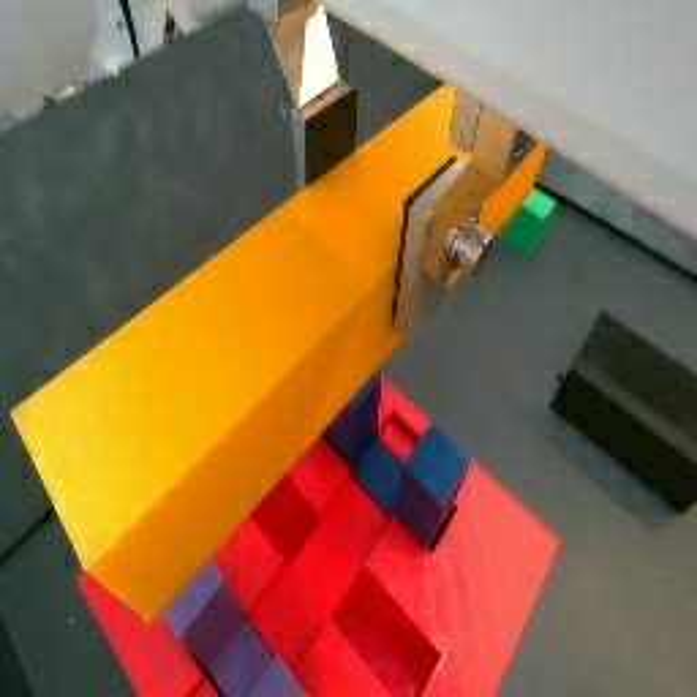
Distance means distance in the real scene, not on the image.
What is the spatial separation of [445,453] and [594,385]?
18.2 centimetres

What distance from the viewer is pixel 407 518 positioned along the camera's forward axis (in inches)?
11.25

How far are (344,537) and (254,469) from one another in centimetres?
19.1

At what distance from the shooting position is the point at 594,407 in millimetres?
364

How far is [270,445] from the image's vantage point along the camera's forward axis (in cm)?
12.5

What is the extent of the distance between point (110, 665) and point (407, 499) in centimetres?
22.9

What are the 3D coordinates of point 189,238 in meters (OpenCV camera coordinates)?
(-0.146, -0.082, 0.411)

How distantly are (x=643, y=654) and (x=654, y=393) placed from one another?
0.577ft

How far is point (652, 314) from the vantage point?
457 millimetres

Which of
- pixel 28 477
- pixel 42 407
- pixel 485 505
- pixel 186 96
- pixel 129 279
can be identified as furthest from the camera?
pixel 186 96

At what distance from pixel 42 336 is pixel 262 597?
241 millimetres

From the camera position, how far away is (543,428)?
1.285 feet

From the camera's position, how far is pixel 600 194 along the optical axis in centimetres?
52.3

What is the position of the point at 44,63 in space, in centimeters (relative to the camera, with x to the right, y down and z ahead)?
(-51.0, -37.3, 73.0)

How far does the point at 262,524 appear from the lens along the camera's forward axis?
338mm

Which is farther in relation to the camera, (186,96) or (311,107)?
(186,96)

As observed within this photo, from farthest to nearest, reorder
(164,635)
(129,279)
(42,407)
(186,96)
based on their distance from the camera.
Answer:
(186,96), (129,279), (164,635), (42,407)

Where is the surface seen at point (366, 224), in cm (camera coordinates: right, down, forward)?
(0.9, -3.3, 14.8)

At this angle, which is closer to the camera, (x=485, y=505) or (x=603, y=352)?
(x=485, y=505)

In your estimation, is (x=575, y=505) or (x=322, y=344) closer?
(x=322, y=344)

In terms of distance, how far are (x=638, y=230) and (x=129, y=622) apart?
1.938ft

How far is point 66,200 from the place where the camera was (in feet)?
1.163

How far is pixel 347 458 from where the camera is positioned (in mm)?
316
